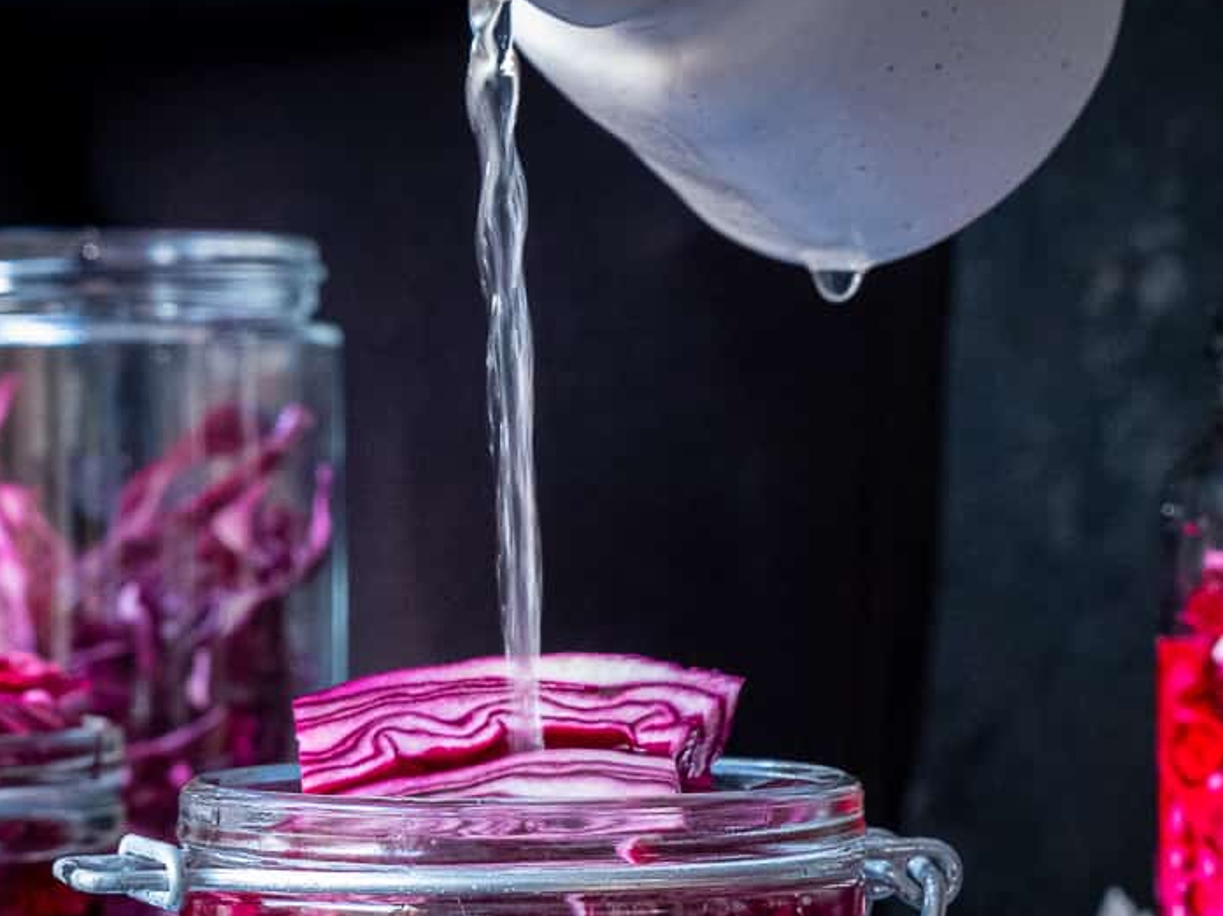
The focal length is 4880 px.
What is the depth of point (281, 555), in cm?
96.6
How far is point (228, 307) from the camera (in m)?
0.984
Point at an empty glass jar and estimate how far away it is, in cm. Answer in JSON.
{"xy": [144, 513], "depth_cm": 96.1}
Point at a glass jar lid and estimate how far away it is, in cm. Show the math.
Pixel: (525, 832)
Edge pixels: (185, 839), (867, 832)
Span in the image = sqrt((867 - 185)**2 + (839 - 832)**2) = 682 px
Real span ~ 9.2 cm
Depth = focal length * real span / span in the image = 4880 * 9.2 / 682 = 65.8 cm
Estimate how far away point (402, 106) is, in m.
1.103
